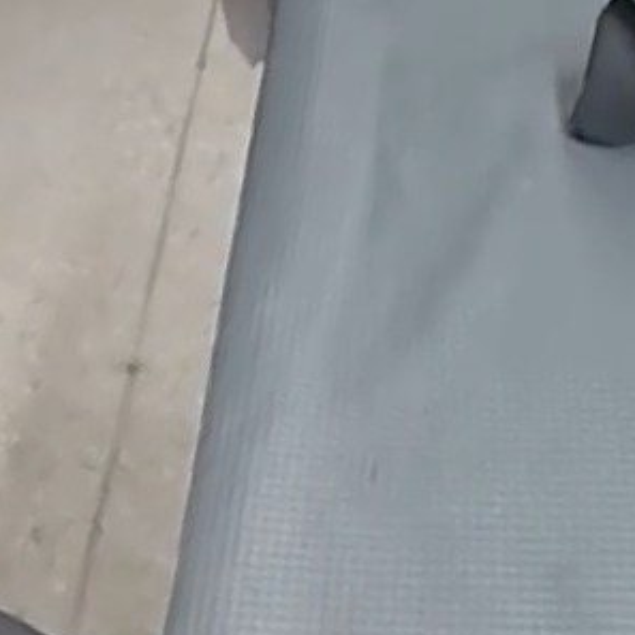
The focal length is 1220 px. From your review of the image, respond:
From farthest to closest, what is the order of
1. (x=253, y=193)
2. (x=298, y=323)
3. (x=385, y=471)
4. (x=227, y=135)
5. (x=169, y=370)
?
(x=227, y=135)
(x=169, y=370)
(x=253, y=193)
(x=298, y=323)
(x=385, y=471)

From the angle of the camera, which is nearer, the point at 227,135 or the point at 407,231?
the point at 407,231

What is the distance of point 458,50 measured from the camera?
450 millimetres

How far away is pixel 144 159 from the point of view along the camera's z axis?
1.938 m

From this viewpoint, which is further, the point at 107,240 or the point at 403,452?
the point at 107,240

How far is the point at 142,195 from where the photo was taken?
5.605ft

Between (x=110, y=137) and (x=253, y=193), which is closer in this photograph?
(x=253, y=193)

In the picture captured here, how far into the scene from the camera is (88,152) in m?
1.898

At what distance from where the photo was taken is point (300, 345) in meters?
0.363

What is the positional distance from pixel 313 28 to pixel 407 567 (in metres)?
0.249

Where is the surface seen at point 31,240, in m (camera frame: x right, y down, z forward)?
(-0.403, -0.112, 1.772)

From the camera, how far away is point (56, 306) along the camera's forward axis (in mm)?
1576

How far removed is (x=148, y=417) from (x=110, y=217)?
320 millimetres

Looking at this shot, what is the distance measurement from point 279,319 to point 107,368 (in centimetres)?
120.0

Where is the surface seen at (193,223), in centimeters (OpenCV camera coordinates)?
(-16.6, -12.8, 166.4)

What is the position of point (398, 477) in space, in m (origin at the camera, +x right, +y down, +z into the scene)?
(0.022, 0.042, 0.331)

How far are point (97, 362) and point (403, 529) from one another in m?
1.261

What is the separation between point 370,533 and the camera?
12.83 inches

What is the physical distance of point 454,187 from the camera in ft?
1.325

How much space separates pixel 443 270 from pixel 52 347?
1.251m

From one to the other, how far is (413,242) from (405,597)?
115 mm

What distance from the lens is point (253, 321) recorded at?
370 mm

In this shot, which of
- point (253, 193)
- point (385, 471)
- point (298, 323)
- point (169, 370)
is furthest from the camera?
point (169, 370)
